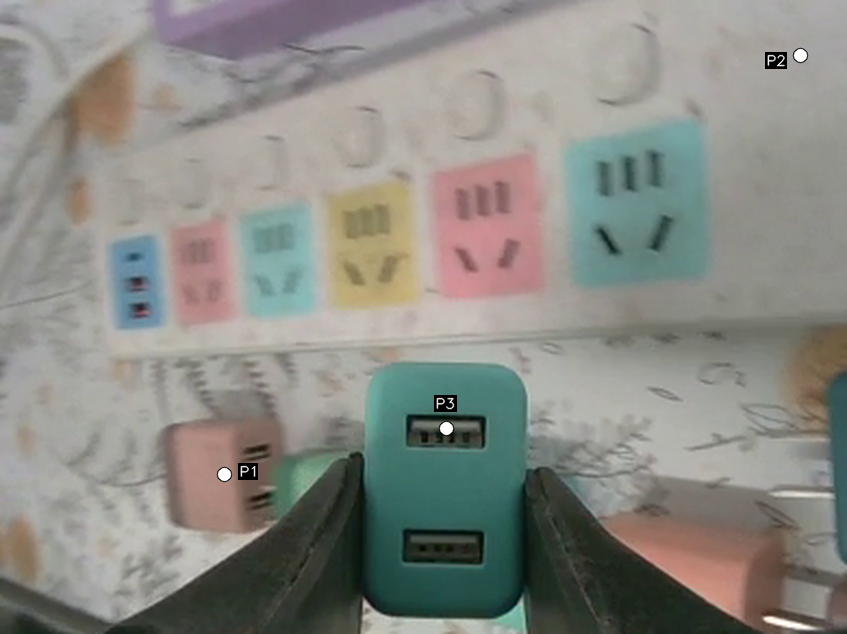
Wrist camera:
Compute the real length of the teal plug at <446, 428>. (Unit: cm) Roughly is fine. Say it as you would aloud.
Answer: Four centimetres
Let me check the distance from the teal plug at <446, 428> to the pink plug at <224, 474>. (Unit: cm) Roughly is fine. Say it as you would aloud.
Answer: Nineteen centimetres
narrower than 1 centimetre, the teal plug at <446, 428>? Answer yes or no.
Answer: No
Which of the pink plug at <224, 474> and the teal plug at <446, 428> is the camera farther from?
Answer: The pink plug
